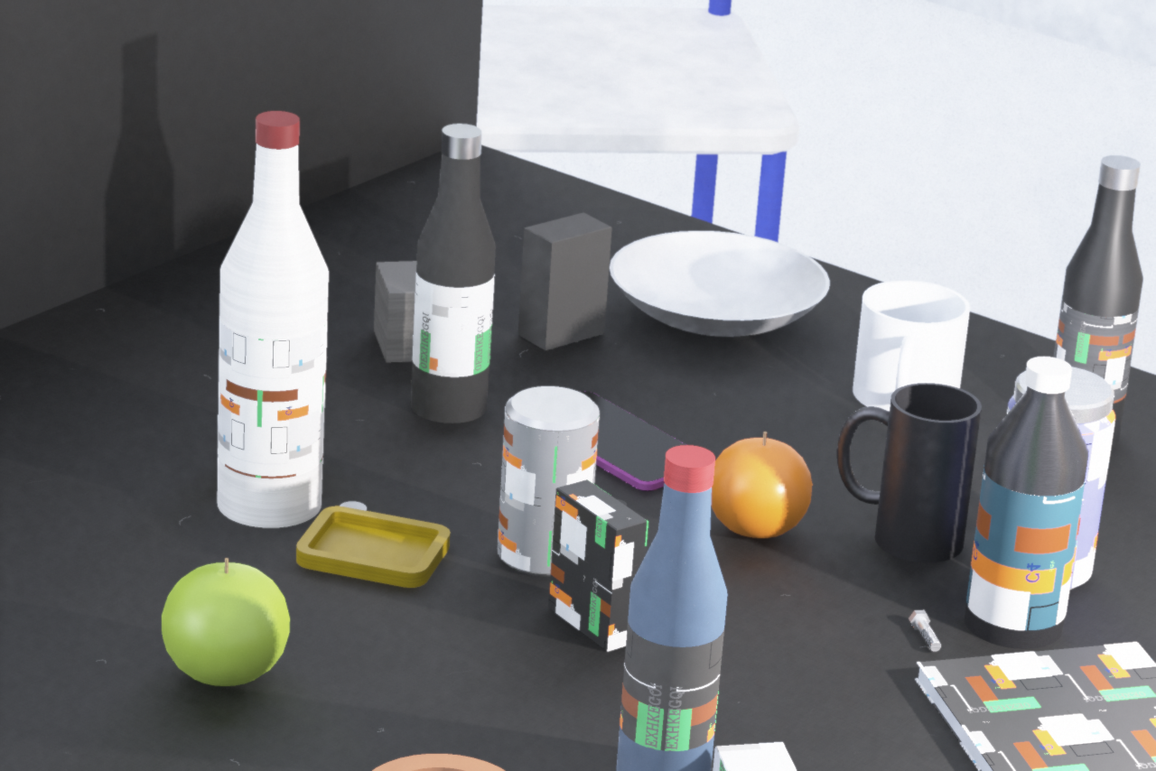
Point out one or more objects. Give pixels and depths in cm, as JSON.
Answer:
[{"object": "mug", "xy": [908, 339], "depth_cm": 247.8}]

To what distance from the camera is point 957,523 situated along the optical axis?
229.7cm

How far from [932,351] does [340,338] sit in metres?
0.482

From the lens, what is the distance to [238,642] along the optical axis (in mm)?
2045

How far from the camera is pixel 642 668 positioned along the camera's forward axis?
195.7 cm

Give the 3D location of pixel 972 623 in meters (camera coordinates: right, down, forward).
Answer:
(0.275, 0.166, 2.211)

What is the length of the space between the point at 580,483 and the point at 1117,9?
3223 millimetres

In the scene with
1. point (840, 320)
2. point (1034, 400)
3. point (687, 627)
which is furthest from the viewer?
point (840, 320)

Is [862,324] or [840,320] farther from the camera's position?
[840,320]

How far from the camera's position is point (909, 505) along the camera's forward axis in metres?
2.284

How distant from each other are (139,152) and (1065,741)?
984 millimetres

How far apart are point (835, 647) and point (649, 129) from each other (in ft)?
4.603

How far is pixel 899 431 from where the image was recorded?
2.269 m

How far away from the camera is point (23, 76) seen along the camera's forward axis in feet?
8.181

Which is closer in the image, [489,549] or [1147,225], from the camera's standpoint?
[489,549]

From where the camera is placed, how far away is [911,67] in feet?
16.766

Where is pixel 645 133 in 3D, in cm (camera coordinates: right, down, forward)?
(7.4, -27.9, 350.0)

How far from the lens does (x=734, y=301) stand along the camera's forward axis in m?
2.692
